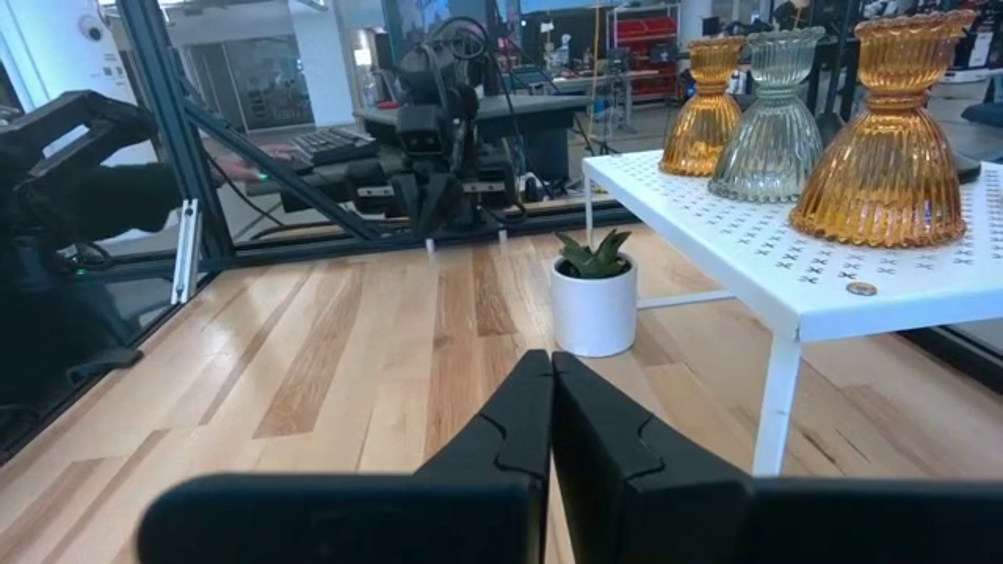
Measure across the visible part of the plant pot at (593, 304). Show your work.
Actual span ≈ 7.2 cm
Edge pixels: (552, 305), (637, 305)
Span in pixels = 637 - 552 = 85 px
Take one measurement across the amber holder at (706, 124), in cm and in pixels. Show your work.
Actual span ≈ 9.4 cm
Edge pixels: (691, 173), (725, 38)
Span in pixels = √((725 - 691)² + (173 - 38)²) = 139 px
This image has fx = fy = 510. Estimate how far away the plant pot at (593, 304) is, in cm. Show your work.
Depth = focal length × actual span / span in pixels = 510 × 7.2 / 85 = 43.2 cm
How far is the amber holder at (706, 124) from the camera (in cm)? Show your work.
Depth = focal length × actual span / span in pixels = 510 × 9.4 / 139 = 34.5 cm
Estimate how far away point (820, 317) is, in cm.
17.5
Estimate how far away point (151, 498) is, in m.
0.329
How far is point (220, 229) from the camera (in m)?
0.715
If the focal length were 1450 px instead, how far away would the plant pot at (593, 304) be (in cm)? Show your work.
Depth = focal length × actual span / span in pixels = 1450 × 7.2 / 85 = 122.8 cm
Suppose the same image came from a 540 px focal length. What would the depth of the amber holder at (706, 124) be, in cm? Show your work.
Depth = focal length × actual span / span in pixels = 540 × 9.4 / 139 = 36.5 cm
